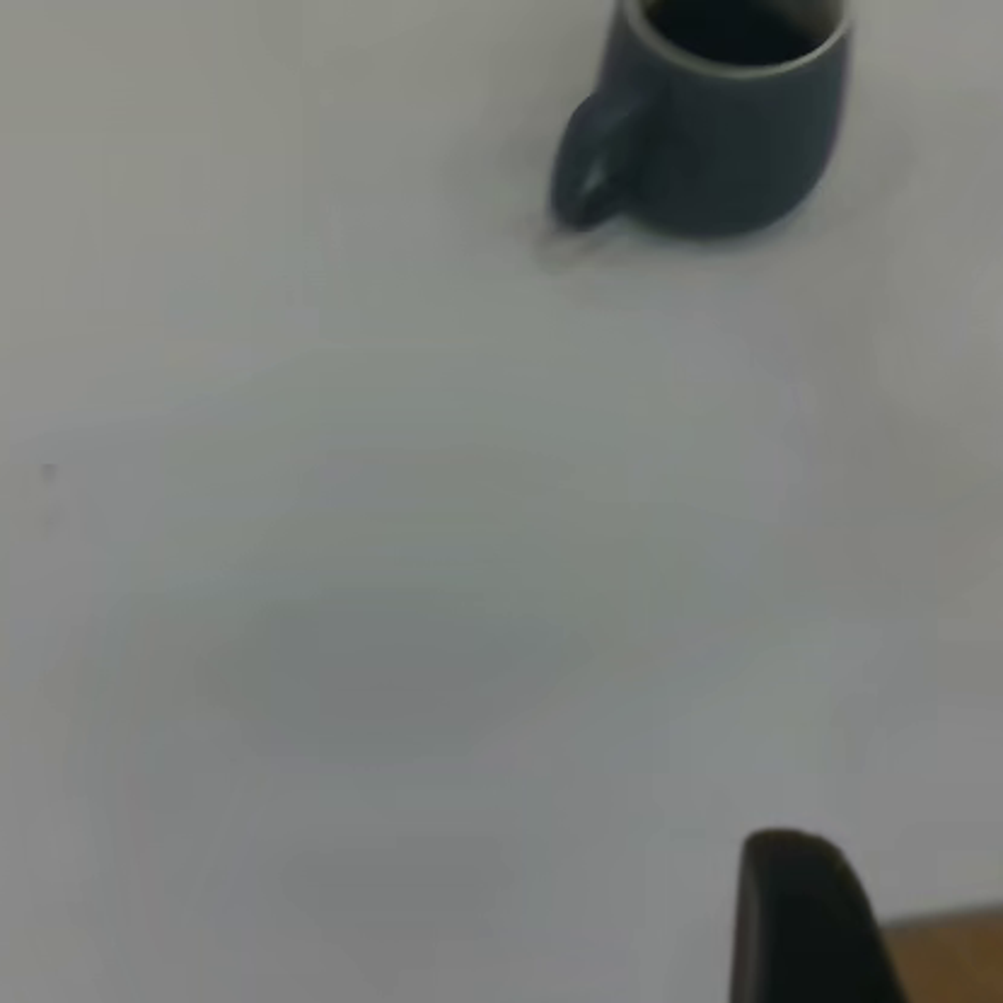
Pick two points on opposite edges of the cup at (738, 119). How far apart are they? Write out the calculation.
Actual size ≈ 9.8 cm
Opposite edges: (571, 119), (839, 119)
Size in pixels = 839 - 571 = 268 px
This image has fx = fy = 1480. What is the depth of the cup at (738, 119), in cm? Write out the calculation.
Distance = focal length × actual size / size in pixels = 1480 × 9.8 / 268 = 54.1 cm
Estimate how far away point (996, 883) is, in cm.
47.4
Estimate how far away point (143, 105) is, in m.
0.587
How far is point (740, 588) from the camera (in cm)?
51.0
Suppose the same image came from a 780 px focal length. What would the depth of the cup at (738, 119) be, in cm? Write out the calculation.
Distance = focal length × actual size / size in pixels = 780 × 9.8 / 268 = 28.5 cm
